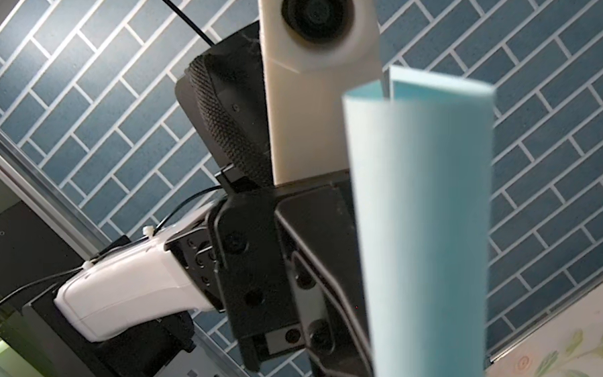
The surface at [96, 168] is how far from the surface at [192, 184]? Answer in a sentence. Measured in 3D, the distance from the surface at [192, 184] to the surface at [96, 168] is 14.5 centimetres.
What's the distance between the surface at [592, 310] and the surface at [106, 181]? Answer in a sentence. The surface at [592, 310] and the surface at [106, 181] sit about 73.2 centimetres from each other.
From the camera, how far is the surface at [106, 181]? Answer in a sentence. Relative to the camera, the surface at [106, 181] sits at a depth of 79.5 centimetres.
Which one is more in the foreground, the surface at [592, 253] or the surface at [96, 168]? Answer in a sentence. Of the surface at [592, 253] and the surface at [96, 168], the lower depth value goes to the surface at [592, 253].
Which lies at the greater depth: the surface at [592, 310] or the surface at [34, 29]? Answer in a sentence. Given the surface at [592, 310] and the surface at [34, 29], the farther one from the lens is the surface at [34, 29].
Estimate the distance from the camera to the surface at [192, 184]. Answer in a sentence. The surface at [192, 184] has a depth from the camera of 75.7 centimetres.
